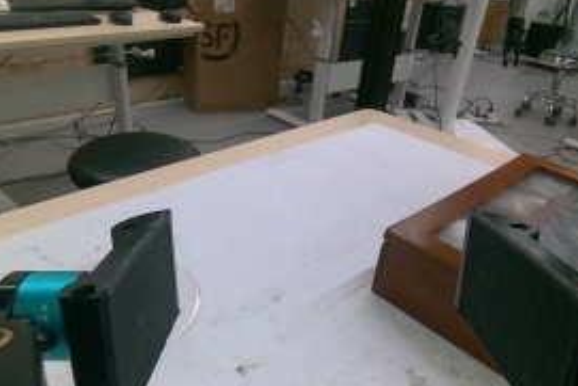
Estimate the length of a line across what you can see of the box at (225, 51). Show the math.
Physical size ≈ 53.7 cm
Endpoints: (184, 51), (280, 51)
Size in pixels = 280 - 184 = 96 px
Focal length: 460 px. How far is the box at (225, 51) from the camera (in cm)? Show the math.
Distance = focal length · physical size / size in pixels = 460 · 53.7 / 96 = 257.3 cm
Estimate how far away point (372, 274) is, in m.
0.40
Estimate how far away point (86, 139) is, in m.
2.27
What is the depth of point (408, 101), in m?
2.92
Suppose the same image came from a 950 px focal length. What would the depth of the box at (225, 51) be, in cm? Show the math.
Distance = focal length · physical size / size in pixels = 950 · 53.7 / 96 = 531.4 cm
